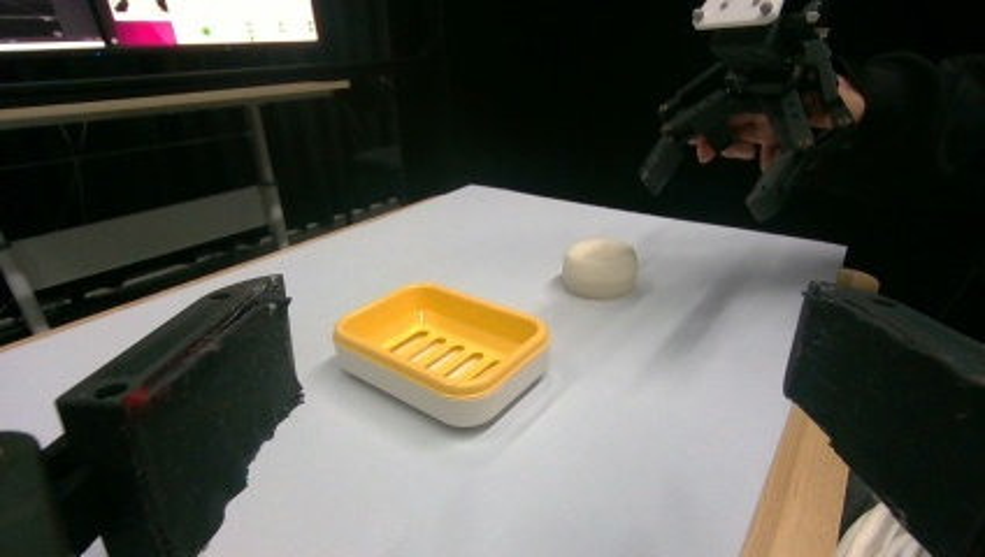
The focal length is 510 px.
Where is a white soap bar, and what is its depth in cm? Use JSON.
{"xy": [600, 261], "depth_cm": 43.2}
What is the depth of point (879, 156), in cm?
38.1
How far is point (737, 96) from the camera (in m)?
0.350
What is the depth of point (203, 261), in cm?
204.3
